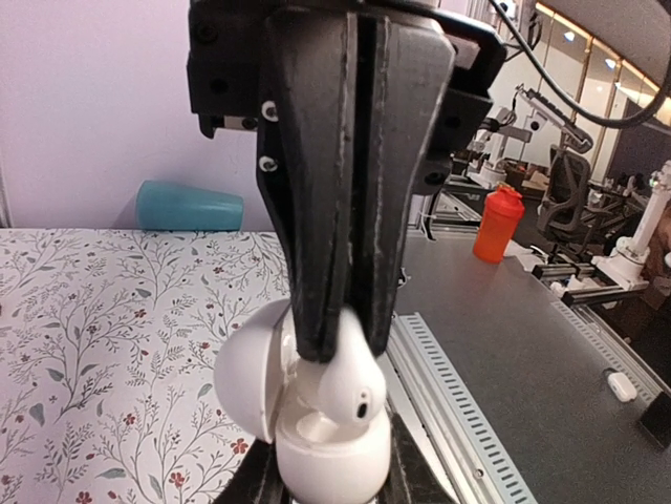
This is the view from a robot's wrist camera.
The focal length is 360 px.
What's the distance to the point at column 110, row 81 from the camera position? The point at column 110, row 81 sits about 546 millimetres away.
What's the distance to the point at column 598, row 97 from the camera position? The point at column 598, row 97 sits about 3515 millimetres away.
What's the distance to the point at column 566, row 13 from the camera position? The point at column 566, row 13 sits about 3029 millimetres away.
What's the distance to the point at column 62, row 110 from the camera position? The point at column 62, row 110 sits about 540 millimetres away.
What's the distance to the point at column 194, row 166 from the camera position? The point at column 194, row 166 sits about 678 millimetres away.
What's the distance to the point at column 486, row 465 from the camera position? The point at column 486, row 465 sits about 319 millimetres away.
